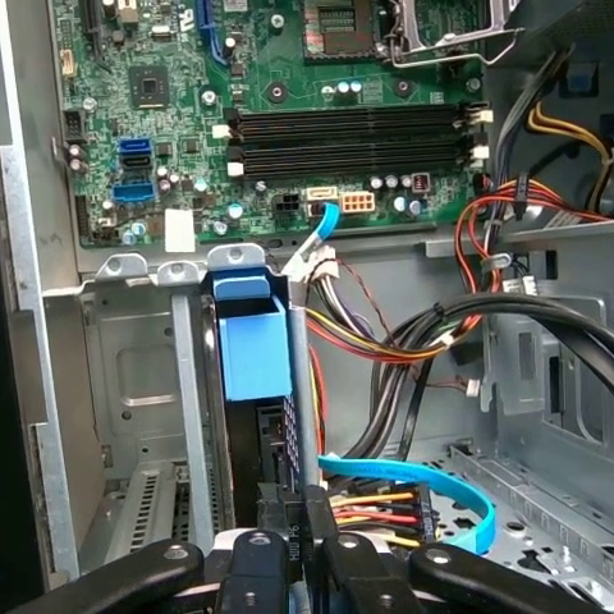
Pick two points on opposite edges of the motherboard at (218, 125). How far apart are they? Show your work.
Real size ≈ 24.6 cm
Endpoints: (63, 125), (481, 125)
Size in the image = 481 - 63 = 418 px
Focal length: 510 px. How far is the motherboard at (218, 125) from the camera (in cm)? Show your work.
Distance from the camera = focal length · real size / size in the image = 510 · 24.6 / 418 = 30.0 cm
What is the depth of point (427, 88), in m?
0.305
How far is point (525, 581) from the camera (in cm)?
9.4
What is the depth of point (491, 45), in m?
0.289
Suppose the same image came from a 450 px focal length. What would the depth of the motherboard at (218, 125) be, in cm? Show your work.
Distance from the camera = focal length · real size / size in the image = 450 · 24.6 / 418 = 26.5 cm
